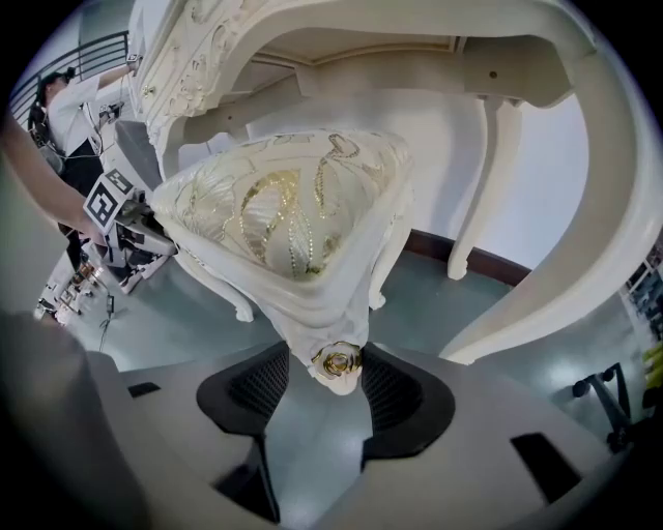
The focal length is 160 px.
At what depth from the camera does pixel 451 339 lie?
1.134 ft

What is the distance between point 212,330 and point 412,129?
2.948ft

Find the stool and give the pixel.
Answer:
(279, 216)

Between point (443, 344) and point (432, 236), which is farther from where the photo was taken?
point (432, 236)

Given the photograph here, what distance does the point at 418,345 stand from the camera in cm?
35.3

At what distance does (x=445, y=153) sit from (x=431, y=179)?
0.088 m

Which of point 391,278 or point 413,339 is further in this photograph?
point 391,278

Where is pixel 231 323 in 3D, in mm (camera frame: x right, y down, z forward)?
(-325, 197, 468)

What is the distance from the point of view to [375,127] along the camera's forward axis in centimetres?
36.6

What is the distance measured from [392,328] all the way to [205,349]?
610 mm

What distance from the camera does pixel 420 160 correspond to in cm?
36.8

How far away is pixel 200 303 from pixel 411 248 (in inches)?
34.99

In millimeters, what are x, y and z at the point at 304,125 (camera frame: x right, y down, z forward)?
(-83, -509, 453)

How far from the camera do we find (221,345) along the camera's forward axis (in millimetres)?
424

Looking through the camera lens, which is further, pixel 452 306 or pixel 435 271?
pixel 435 271

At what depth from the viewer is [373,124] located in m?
0.363

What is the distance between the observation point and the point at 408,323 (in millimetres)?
401

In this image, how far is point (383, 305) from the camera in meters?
0.454
